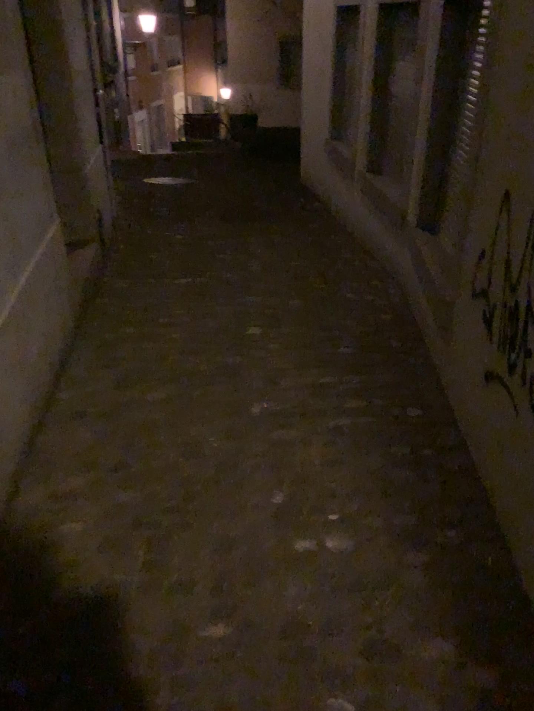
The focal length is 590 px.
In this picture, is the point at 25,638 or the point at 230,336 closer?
the point at 25,638

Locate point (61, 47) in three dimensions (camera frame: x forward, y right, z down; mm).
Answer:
(3744, -1296, -1906)

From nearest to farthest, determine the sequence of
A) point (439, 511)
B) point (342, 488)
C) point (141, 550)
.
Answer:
point (141, 550), point (439, 511), point (342, 488)

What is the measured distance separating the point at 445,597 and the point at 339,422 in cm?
93

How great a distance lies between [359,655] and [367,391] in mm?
1348

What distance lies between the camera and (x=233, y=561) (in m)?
1.76

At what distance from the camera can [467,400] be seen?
213 cm

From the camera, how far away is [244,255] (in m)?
4.72

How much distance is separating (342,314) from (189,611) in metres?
2.24

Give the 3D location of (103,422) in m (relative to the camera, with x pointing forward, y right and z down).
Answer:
(2.44, -0.67, 0.31)

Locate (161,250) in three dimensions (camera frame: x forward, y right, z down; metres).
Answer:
(4.84, -0.86, -0.80)

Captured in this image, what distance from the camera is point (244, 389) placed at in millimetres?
2715

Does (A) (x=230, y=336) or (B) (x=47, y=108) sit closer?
(A) (x=230, y=336)

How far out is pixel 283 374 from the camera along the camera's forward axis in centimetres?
283

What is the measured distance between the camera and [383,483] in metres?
2.06

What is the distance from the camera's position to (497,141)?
2.03 metres

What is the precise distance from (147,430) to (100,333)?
3.57ft

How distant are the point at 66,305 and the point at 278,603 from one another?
2.04 metres

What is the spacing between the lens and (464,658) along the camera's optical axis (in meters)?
1.44

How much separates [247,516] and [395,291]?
2288 mm

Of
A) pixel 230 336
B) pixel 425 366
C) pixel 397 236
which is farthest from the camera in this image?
pixel 397 236

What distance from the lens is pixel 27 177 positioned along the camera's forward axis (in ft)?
8.16

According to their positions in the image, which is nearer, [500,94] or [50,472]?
[500,94]
